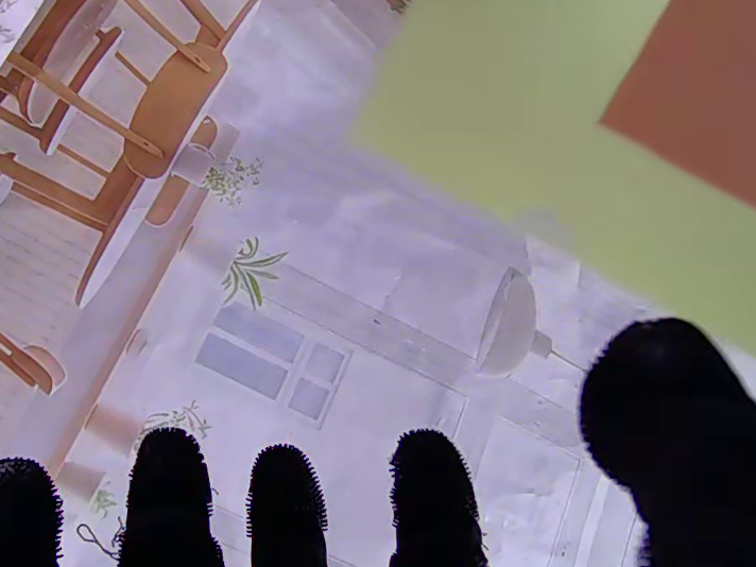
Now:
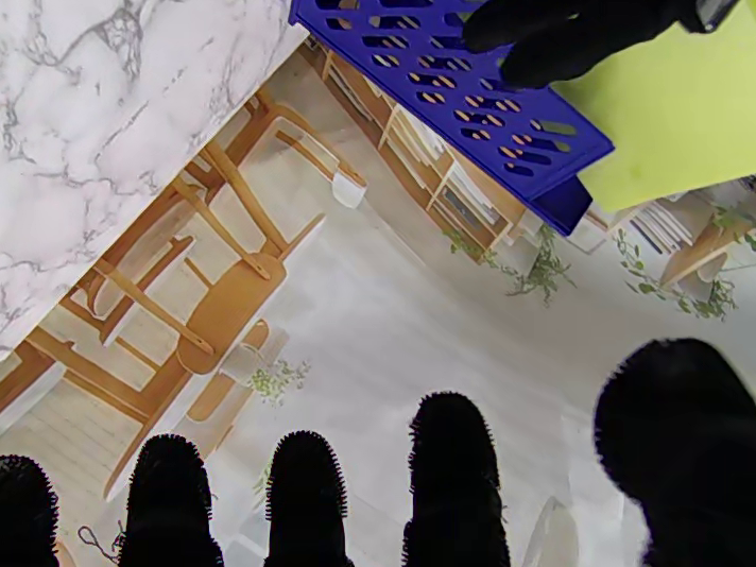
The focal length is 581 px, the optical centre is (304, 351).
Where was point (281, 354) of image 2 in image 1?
[233, 151]
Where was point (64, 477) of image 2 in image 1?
[33, 291]
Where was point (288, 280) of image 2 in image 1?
[230, 72]
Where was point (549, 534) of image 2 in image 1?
[508, 300]
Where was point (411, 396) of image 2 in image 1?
[369, 184]
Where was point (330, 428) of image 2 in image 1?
[291, 221]
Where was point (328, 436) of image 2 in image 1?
[290, 229]
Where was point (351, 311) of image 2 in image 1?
[301, 102]
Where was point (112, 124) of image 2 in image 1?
out of view
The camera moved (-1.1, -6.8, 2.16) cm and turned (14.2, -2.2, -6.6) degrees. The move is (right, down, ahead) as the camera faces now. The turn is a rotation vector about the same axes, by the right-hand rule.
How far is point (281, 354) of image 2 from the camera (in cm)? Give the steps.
In image 1: (233, 151)
Lens distortion: small
Without the rotation = (233, 151) rotated by (-14.2, 2.2, 6.6) degrees = (273, 297)
Parallax in y = 297 - 354 = -57 px
Pixels from centre = 297 - 351 = -54 px
Depth = (focal length * move down - pixels from centre * move ahead) / parallax = (581 * (-6.8) - (-54) * 2.16) / (-57) = (-3950.8 - (-116.64)) / (-57) = -3834.16 / (-57) = 67.3 cm
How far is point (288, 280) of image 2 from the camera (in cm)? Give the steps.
In image 1: (230, 72)
Lens distortion: small
Without the rotation = (230, 72) rotated by (-14.2, 2.2, 6.6) degrees = (280, 229)
Parallax in y = 229 - 280 = -51 px
Pixels from centre = 229 - 351 = -122 px
Depth = (focal length * move down - pixels from centre * move ahead) / parallax = (581 * (-6.8) - (-122) * 2.16) / (-51) = (-3950.8 - (-263.52)) / (-51) = -3687.28 / (-51) = 72.3 cm
